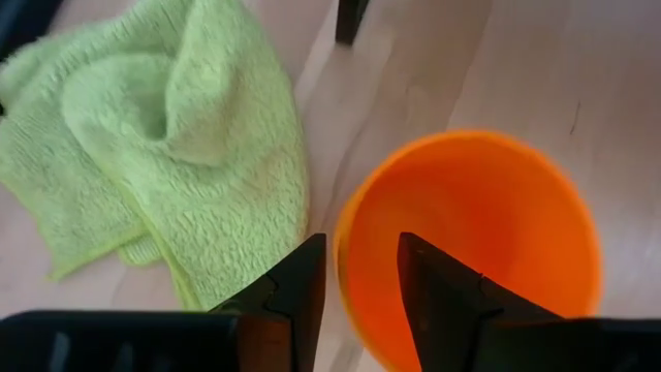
Input: Which sits in front relative to the camera, the mug at 485,227 or pixel 450,51?
Output: Going with the mug at 485,227.
Input: Which sits in front relative to the camera, pixel 213,71 or pixel 295,184?
Output: Going with pixel 213,71.
Input: Which sits in front relative to the camera, pixel 518,283 or pixel 308,90?
Output: Going with pixel 518,283.
Input: please estimate depth for pixel 388,48
Use metres.
Output: 0.205 m.
Input: please estimate depth for pixel 504,62
Use metres.
Output: Maybe 0.208 m.
Input: Can you estimate how far the mug at 485,227 is from pixel 518,283? Use metres.
Output: My estimate is 0.031 m.
Input: Calculate the distance from pixel 388,48 to pixel 450,51. Use metres.
Output: My estimate is 0.039 m.
